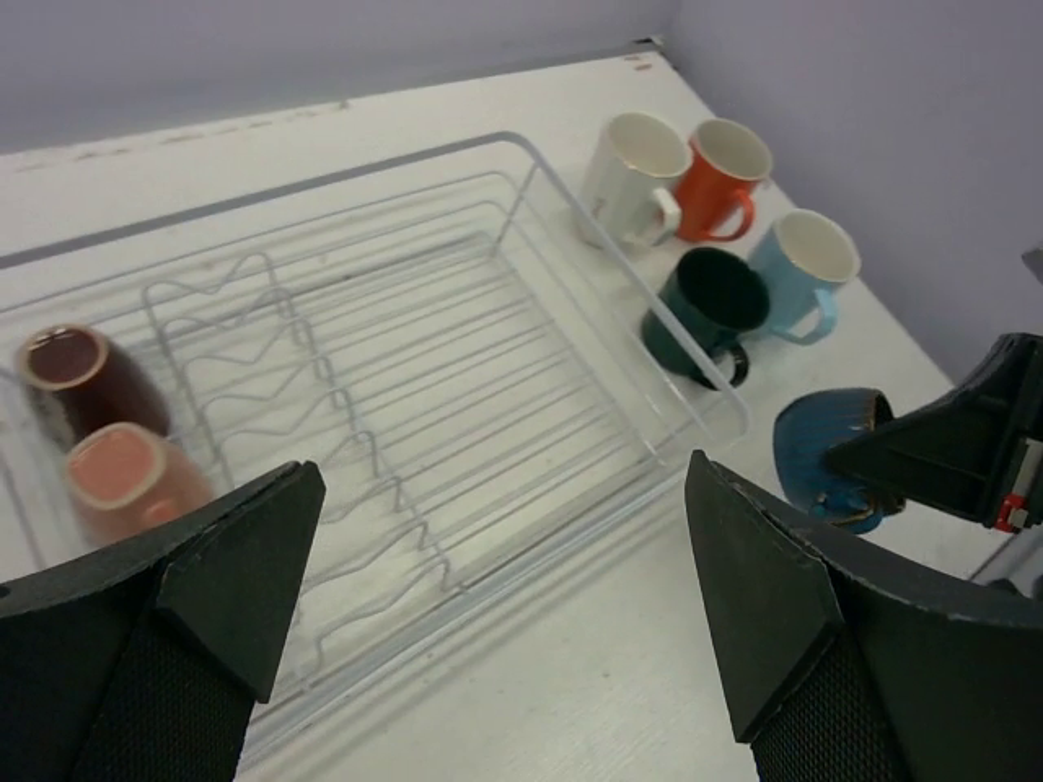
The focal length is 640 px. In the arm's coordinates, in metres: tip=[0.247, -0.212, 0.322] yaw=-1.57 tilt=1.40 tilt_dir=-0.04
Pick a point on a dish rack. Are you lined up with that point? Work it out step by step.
Dish rack: pixel (408, 325)
Spot straight below the gripper: (397, 683)
Error right in the picture: about -0.021 m
Error up in the picture: about 0.277 m
Picture right, in the arm's axes = (cos(yaw), sin(yaw)) = (cos(-1.57), sin(-1.57)) = (0.001, -1.000)
Picture up, in the arm's axes = (-sin(yaw), cos(yaw)) = (1.000, 0.001)
Move = error right * picture right + error up * picture up = -0.021 * (0.001, -1.000) + 0.277 * (1.000, 0.001) = (0.277, 0.021) m
Target = tip + move = (0.247, -0.212) + (0.277, 0.021) = (0.524, -0.191) m
Distance to move = sqrt(0.277^2 + 0.021^2) = 0.278 m
Lined up (within 0.02 m)? 0.278 >= 0.02, so no
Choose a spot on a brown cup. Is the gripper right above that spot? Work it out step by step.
Brown cup: pixel (85, 386)
Spot straight below the gripper: (397, 683)
Error right in the picture: about -0.187 m
Error up in the picture: about 0.125 m
Picture right, in the arm's axes = (cos(yaw), sin(yaw)) = (cos(-1.57), sin(-1.57)) = (0.001, -1.000)
Picture up, in the arm's axes = (-sin(yaw), cos(yaw)) = (1.000, 0.001)
Move = error right * picture right + error up * picture up = -0.187 * (0.001, -1.000) + 0.125 * (1.000, 0.001) = (0.125, 0.187) m
Target = tip + move = (0.247, -0.212) + (0.125, 0.187) = (0.372, -0.025) m
Distance to move = sqrt(0.125^2 + 0.187^2) = 0.225 m
Lined up (within 0.02 m)? 0.225 >= 0.02, so no
